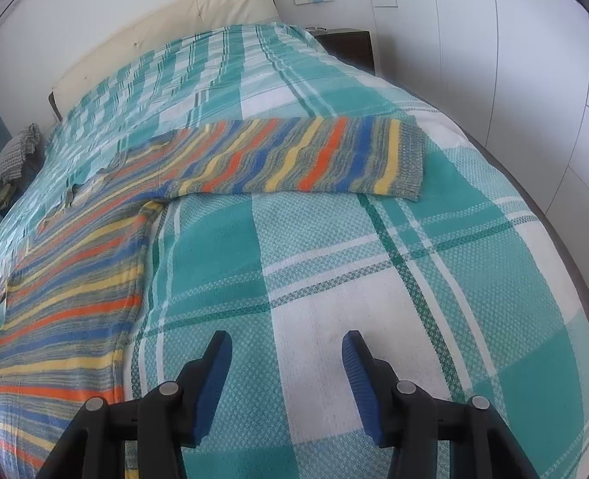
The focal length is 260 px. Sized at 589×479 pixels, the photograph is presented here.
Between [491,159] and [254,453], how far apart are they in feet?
3.813

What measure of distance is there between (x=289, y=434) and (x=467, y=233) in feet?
0.504

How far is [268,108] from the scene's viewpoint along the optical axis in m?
0.315

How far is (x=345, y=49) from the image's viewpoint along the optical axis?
1182mm

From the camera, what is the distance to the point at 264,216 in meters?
0.188

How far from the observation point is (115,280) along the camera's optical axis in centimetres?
19.4

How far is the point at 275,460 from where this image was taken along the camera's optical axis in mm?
90

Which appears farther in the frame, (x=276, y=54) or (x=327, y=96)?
(x=276, y=54)

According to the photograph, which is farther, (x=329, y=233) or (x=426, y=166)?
(x=426, y=166)

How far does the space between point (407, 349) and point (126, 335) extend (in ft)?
0.599

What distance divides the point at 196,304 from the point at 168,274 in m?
0.044

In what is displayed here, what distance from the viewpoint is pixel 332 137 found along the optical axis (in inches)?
9.14

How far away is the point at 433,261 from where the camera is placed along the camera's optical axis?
5.29 inches

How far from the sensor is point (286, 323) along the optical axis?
135 mm

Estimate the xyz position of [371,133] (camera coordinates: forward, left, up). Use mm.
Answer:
(224, -71, 99)

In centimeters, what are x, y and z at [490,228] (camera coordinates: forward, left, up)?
(14.0, -12.9, 1.1)

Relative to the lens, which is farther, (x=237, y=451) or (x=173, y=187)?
(x=173, y=187)
